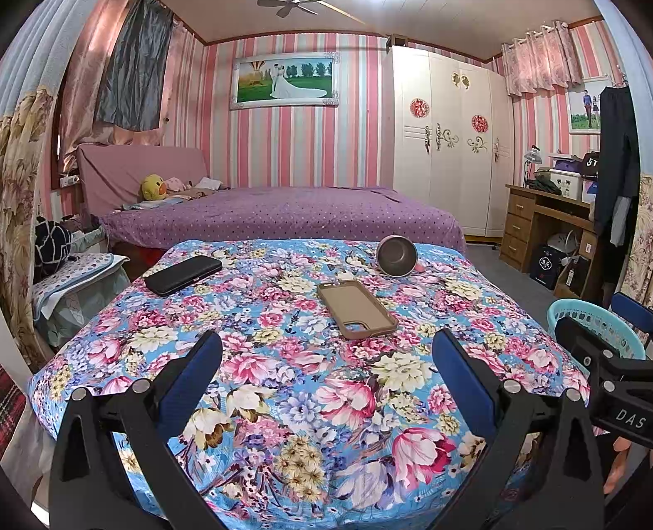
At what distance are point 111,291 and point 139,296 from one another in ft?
1.494

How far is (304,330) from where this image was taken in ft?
1.044

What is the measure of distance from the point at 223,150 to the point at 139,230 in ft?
6.899

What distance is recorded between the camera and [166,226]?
1.137 meters

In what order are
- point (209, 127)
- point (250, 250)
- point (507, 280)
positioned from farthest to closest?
1. point (209, 127)
2. point (507, 280)
3. point (250, 250)

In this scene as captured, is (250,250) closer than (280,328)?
No

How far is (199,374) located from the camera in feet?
0.268

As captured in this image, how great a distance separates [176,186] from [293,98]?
1.712 m

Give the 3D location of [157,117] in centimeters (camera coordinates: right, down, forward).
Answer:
(-148.4, -129.4, 162.0)

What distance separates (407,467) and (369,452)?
34mm

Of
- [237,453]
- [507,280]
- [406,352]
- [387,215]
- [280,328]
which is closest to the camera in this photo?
[237,453]

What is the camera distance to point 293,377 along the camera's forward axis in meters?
0.233

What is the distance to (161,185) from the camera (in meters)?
1.683

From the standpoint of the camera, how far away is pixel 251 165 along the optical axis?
2895 millimetres

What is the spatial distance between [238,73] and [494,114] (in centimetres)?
314.3

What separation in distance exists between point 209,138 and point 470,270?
10.784 feet

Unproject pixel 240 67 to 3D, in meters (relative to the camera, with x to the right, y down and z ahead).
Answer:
(-1.081, -2.485, 2.395)

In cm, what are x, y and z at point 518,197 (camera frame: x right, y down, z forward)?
(174.7, -60.4, 180.9)

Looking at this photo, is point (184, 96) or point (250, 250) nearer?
point (250, 250)

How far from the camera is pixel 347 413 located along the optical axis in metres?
0.199

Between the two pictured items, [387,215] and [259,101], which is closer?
[387,215]

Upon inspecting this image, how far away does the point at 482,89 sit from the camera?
2.009 meters

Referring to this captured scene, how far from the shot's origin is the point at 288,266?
0.507m
